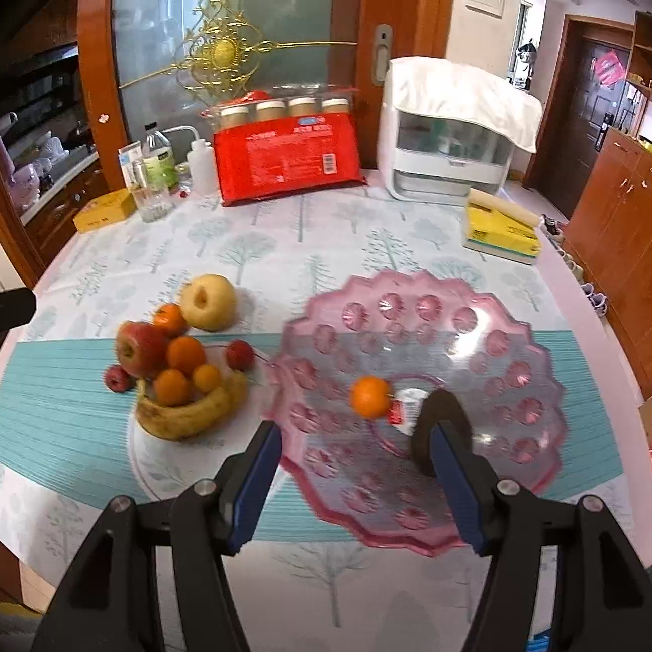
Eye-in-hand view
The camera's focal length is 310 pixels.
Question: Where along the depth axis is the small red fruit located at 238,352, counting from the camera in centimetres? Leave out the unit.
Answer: 30.8

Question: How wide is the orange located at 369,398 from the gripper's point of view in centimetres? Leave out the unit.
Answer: 3.7

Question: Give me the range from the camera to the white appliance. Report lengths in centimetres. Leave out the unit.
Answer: 43.0

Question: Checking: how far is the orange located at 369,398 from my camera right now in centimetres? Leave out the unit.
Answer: 27.4

